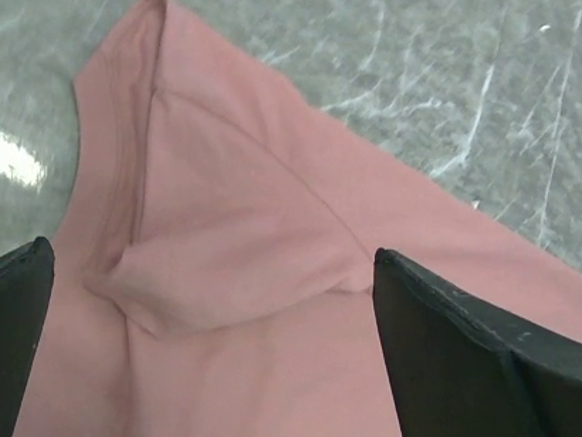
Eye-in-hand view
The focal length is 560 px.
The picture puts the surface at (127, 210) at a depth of 0.329 m.
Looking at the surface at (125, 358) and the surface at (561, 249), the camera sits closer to the surface at (125, 358).
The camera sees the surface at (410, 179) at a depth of 0.447 m.
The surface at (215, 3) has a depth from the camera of 0.366 m.
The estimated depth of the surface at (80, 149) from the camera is 0.317 m.
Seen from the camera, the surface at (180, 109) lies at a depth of 0.333 m.
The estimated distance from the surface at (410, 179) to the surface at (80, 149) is 0.254 m.
